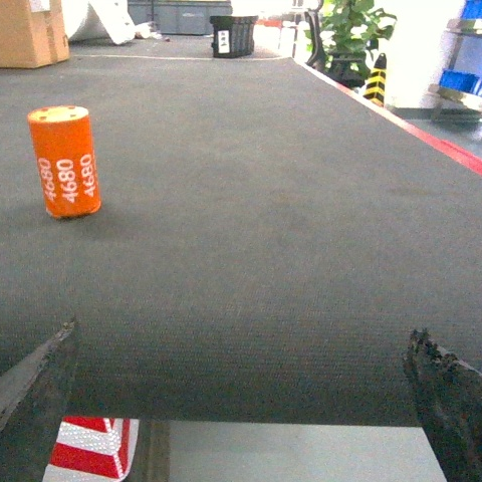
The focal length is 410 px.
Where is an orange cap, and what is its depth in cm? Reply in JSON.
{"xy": [66, 162], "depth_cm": 30.0}
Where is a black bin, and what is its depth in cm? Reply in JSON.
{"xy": [233, 34], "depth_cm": 137.0}
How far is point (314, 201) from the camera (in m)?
0.37
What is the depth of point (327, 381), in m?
0.23
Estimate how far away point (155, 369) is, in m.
0.23
